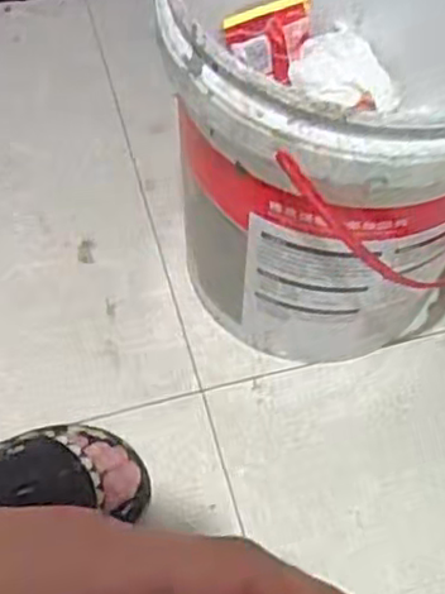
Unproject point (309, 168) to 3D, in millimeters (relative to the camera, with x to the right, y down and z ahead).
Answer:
(57, -84, 530)

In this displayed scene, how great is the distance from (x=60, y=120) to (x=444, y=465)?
622 millimetres

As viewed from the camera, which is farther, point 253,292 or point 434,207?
point 253,292

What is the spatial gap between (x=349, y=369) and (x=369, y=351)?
0.098 ft

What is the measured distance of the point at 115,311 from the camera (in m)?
0.858

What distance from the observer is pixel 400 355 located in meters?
0.821

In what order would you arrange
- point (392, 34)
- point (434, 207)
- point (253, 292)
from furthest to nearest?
point (392, 34) > point (253, 292) > point (434, 207)

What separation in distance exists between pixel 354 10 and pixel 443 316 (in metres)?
0.326

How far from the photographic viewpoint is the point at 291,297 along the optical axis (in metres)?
0.711

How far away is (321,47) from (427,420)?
379 millimetres

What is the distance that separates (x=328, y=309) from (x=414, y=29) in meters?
0.299

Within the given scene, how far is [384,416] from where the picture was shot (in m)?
0.805

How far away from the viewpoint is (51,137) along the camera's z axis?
102.8 cm

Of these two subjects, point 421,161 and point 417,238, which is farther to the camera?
point 417,238

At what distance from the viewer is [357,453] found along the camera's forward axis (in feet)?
2.634

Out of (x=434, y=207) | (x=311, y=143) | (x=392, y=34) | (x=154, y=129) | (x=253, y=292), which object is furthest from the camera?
(x=154, y=129)

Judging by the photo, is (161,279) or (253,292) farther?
(161,279)

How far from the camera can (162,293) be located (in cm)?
84.7

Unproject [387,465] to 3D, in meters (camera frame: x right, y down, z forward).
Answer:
(0.165, 0.168, 0.796)

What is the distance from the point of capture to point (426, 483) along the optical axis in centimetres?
78.6

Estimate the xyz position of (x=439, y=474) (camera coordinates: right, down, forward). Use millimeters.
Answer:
(214, 175, 786)

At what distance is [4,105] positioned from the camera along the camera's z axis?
1.046m

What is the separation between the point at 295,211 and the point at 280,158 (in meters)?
0.076
